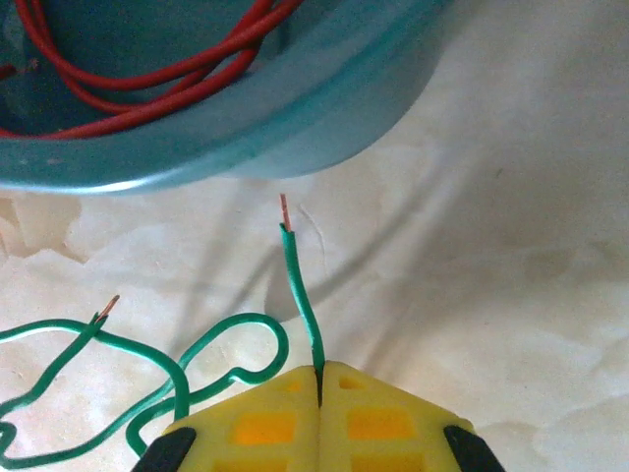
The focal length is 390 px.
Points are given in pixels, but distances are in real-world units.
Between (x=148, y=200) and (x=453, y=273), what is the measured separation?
0.089 metres

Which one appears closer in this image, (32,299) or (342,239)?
(342,239)

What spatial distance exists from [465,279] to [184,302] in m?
0.078

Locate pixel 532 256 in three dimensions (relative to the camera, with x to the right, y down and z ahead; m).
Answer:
(0.049, 0.004, 0.087)

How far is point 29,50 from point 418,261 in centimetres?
13.6

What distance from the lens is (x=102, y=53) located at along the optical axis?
0.119 meters

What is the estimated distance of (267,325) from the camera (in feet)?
0.346

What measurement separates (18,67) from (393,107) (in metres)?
0.119

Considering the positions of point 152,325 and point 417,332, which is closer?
point 417,332

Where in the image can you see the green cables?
[298,285]

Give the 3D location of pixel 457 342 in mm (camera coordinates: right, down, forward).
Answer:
(34, 24, 91)

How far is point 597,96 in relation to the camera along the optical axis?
0.272 ft

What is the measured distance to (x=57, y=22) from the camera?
123mm

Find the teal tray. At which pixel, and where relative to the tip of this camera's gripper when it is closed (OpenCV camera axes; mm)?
[324, 138], offset (2, -60, 0)

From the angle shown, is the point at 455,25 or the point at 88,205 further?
the point at 88,205

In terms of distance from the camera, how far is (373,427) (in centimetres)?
6.9

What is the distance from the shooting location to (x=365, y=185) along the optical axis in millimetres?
98

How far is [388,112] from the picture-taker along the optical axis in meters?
0.093

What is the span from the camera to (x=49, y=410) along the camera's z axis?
129 mm
